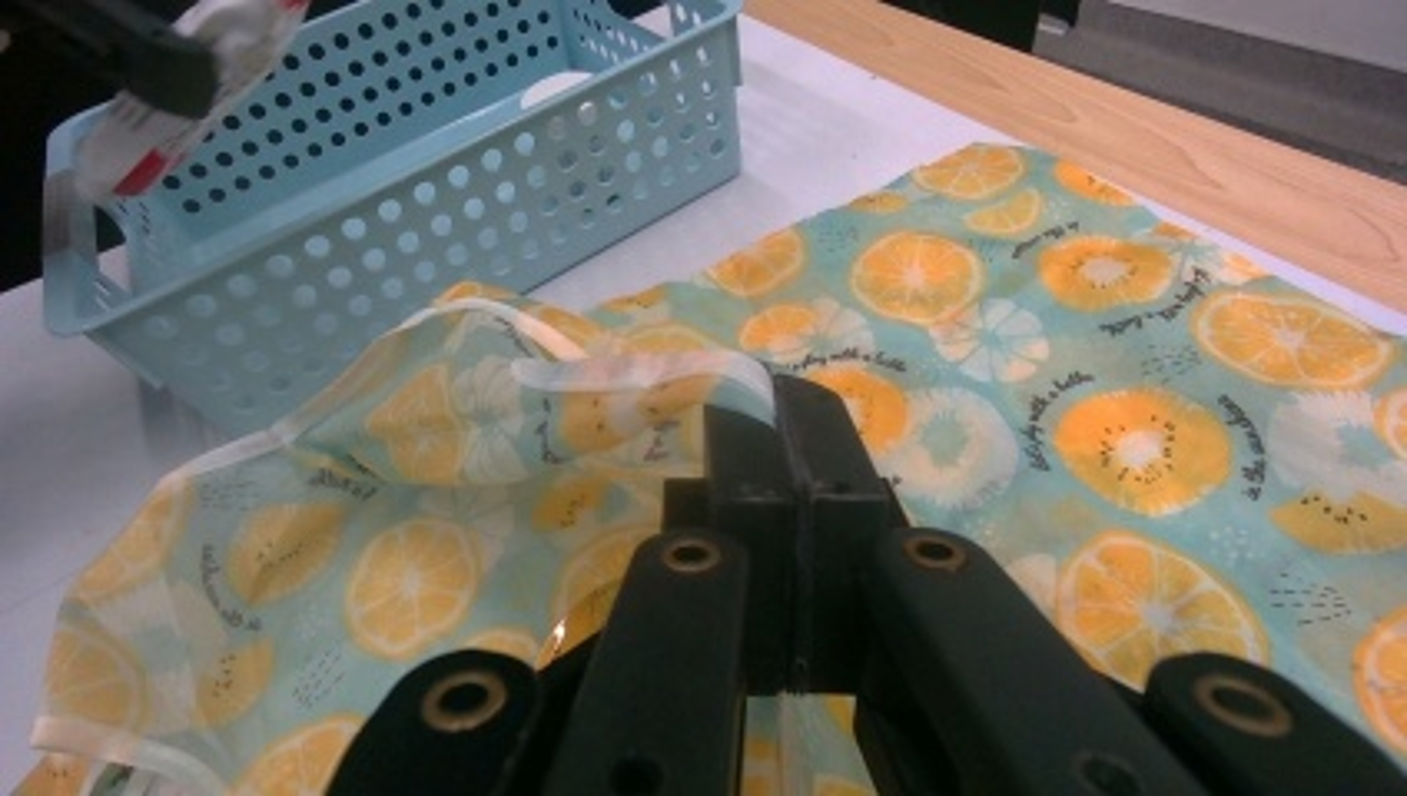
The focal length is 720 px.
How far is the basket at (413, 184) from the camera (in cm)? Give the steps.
Physical span: about 28.1 cm
Edges: (46, 320), (738, 40)
Span in the image = sqrt((738 - 46)^2 + (320 - 40)^2) = 747 px
Distance = focal length * physical span / span in the image = 720 * 28.1 / 747 = 27.1 cm
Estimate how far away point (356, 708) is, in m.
0.223
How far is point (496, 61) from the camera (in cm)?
45.8
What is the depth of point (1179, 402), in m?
0.234
